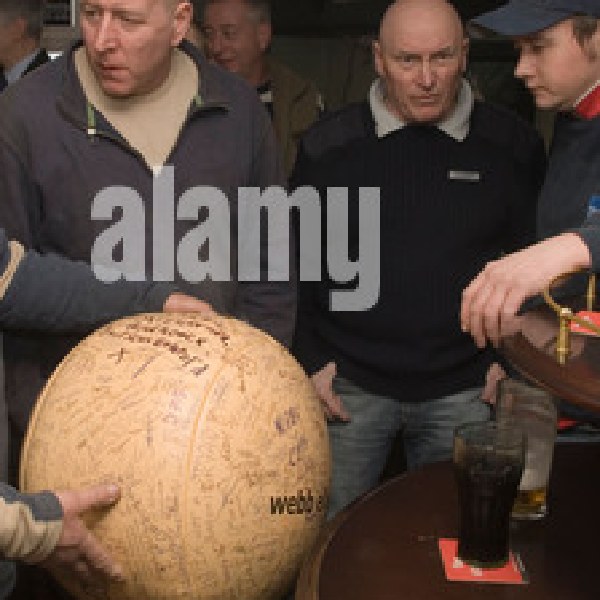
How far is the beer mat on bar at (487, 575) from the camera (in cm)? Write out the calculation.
Edge pixels: (440, 562), (523, 566)
Real span ≈ 11.8 cm
Apparent span = √((523 − 440)² + (566 − 562)²) = 83 px
Focal length ≈ 1000 px
Depth = focal length × real span ÷ apparent span = 1000 × 11.8 ÷ 83 = 142.2 cm
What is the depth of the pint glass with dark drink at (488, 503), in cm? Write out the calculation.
Edge pixels: (488, 421), (488, 569)
Real span ≈ 21.3 cm
Apparent span = 569 − 421 = 148 px
Depth = focal length × real span ÷ apparent span = 1000 × 21.3 ÷ 148 = 143.9 cm
